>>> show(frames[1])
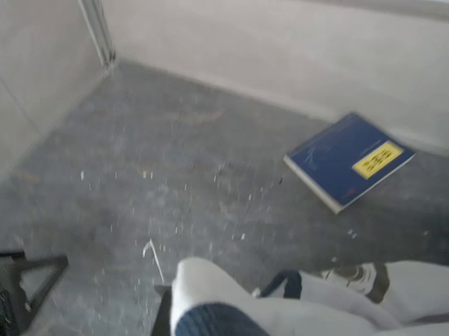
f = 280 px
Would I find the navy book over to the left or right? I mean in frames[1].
Right.
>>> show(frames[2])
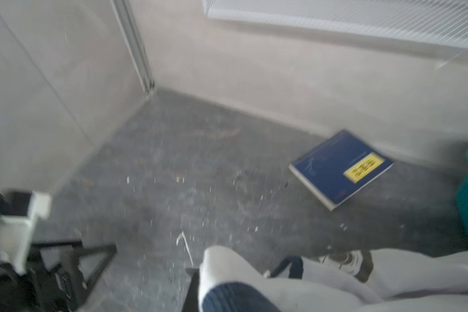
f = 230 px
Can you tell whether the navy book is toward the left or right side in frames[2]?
Right.
